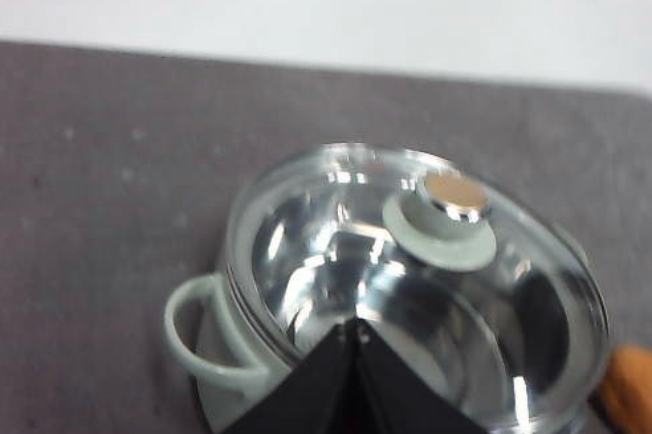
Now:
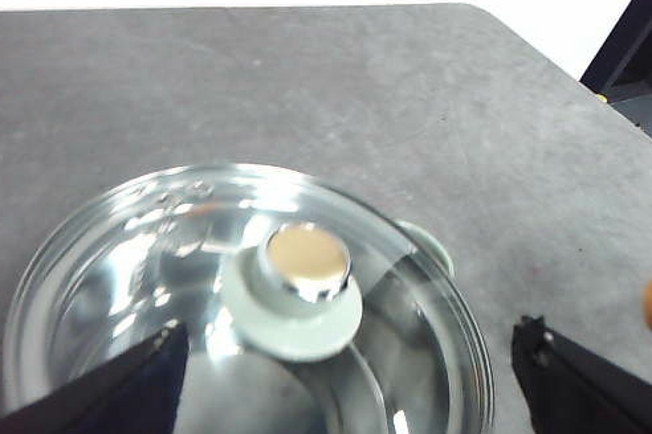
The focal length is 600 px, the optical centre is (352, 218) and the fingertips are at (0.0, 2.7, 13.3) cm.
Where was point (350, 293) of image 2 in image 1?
[486, 232]
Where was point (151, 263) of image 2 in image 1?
[330, 224]
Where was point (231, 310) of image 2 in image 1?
[391, 230]
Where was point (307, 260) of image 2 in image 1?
[455, 194]
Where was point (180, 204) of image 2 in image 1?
[357, 172]
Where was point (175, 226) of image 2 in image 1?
[350, 192]
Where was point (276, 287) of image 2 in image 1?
[429, 207]
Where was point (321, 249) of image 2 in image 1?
[466, 190]
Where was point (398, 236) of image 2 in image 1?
[531, 220]
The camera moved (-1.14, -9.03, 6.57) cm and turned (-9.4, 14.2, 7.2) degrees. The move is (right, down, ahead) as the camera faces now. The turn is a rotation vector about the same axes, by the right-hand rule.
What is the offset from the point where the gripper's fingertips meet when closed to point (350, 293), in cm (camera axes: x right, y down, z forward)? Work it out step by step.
Match in image 1: (486, 232)
Lens distortion: small
With the camera's turn undone = (486, 232) rotated by (9.4, -14.2, -7.2) degrees = (330, 126)
Disparity in y = 126 − 293 = -167 px
Pixels from centre = 126 − 218 = -92 px
Depth = (focal length × move down − pixels from centre × move ahead) ÷ disparity = (600 × (-9.03) − (-92) × 6.57) ÷ (-167) = (-5418 − (-604.44)) ÷ (-167) = -4813.56 ÷ (-167) = 28.8 cm
Right of the camera = (x − centre x) × depth ÷ focal length = (350 − 352) × 28.8 ÷ 600 = -0.1 cm
Down from the camera = (y − centre y) × depth ÷ focal length = (293 − 218) × 28.8 ÷ 600 = 3.6 cm
Offset = (right, down, depth) − fingertips = (-0.1, 3.6, 28.8) − (0.0, 2.7, 13.3) = (-0.1, 0.9, 15.5) cm
If I closed now, would that point be between the fingertips? no
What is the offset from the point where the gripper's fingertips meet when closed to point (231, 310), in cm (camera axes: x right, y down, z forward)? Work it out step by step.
Match in image 1: (391, 230)
Lens distortion: small
With the camera's turn undone = (391, 230) rotated by (9.4, -14.2, -7.2) degrees = (236, 135)
Disparity in y = 135 − 310 = -175 px
Pixels from centre = 135 − 218 = -83 px
Depth = (focal length × move down − pixels from centre × move ahead) ÷ disparity = (600 × (-9.03) − (-83) × 6.57) ÷ (-175) = (-5418 − (-545.31)) ÷ (-175) = -4872.69 ÷ (-175) = 27.8 cm
Right of the camera = (x − centre x) × depth ÷ focal length = (231 − 352) × 27.8 ÷ 600 = -5.6 cm
Down from the camera = (y − centre y) × depth ÷ focal length = (310 − 218) × 27.8 ÷ 600 = 4.3 cm
Offset = (right, down, depth) − fingertips = (-5.6, 4.3, 27.8) − (0.0, 2.7, 13.3) = (-5.6, 1.6, 14.5) cm
If I closed now, would that point be between the fingertips? no
